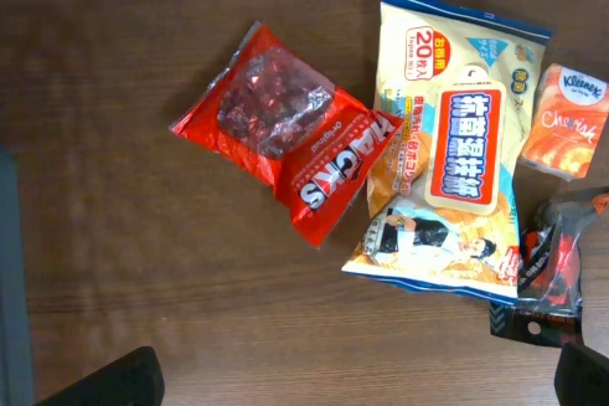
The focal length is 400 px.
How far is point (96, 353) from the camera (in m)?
0.34
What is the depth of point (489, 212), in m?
0.28
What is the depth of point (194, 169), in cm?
33.8
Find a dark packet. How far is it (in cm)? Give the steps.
Position in the image: (541, 322)
Edges: (532, 342), (571, 191)
Apparent size = √((571 − 532)² + (342 − 191)²) = 156 px
Actual size ≈ 12.1 cm
Distance from the camera = focal length × actual size / apparent size = 400 × 12.1 / 156 = 31.0 cm
